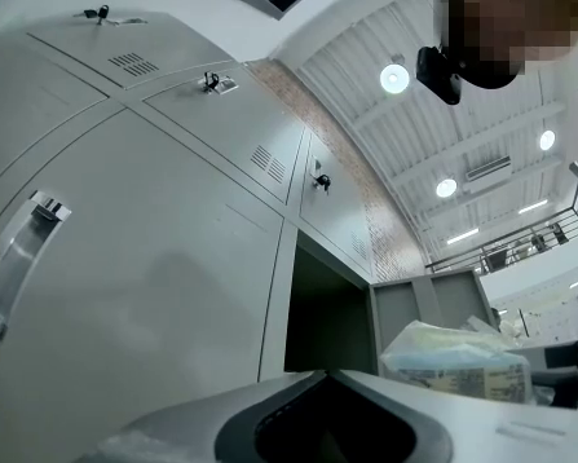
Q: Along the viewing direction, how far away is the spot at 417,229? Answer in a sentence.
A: The depth of the spot at 417,229 is 440cm.
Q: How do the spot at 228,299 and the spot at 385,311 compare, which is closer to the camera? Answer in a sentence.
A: The nearer to the camera, of the spot at 228,299 and the spot at 385,311, is the spot at 228,299.
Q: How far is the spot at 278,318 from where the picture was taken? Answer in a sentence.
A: The spot at 278,318 appears at a camera distance of 20cm.
